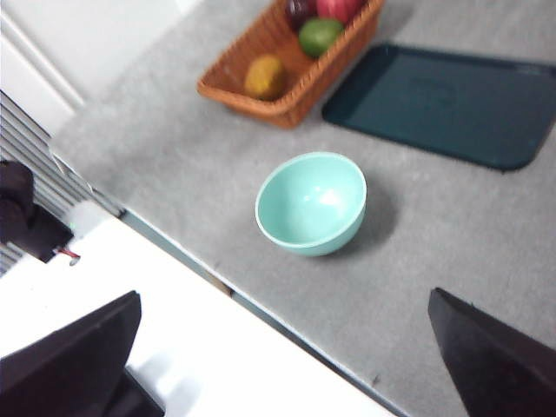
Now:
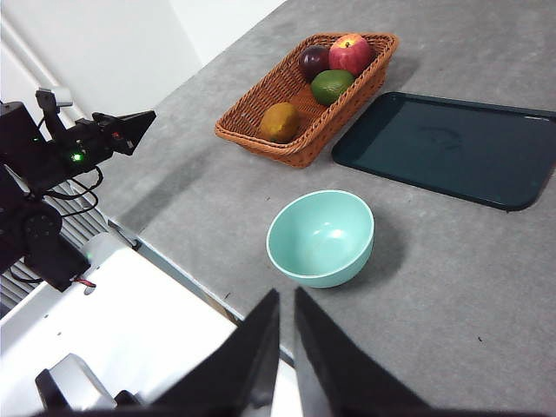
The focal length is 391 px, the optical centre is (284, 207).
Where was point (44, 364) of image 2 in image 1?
[35, 337]
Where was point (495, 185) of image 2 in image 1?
[492, 145]
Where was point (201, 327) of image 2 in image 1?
[191, 297]
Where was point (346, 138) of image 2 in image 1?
[336, 95]
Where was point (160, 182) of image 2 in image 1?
[142, 146]
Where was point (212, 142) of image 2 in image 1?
[195, 101]
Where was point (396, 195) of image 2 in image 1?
[389, 156]
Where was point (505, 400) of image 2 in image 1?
hidden
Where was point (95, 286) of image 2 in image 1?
[79, 257]
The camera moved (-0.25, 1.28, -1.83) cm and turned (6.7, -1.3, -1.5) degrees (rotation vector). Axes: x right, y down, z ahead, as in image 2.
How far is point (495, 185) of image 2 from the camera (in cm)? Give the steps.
In image 1: (492, 145)
Lens distortion: small
With the camera's turn undone = (492, 145) rotated by (-6.7, 1.3, 1.5) degrees = (502, 196)
Parallax in y = 196 - 185 = 11 px
Pixels from centre = 196 - 207 = -11 px
Depth = (focal length * move down - pixels from centre * move ahead) / parallax = (391 * 1.28 - (-11) * (-1.83)) / 11 = (500.48 - 20.13) / 11 = 480.35 / 11 = 43.7 cm
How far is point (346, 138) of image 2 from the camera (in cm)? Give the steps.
In image 1: (336, 95)
Lens distortion: small
With the camera's turn undone = (336, 95) rotated by (-6.7, 1.3, 1.5) degrees = (346, 144)
Parallax in y = 144 - 138 = 6 px, too small to triangulate
Depth by eye ~ 58.9 cm
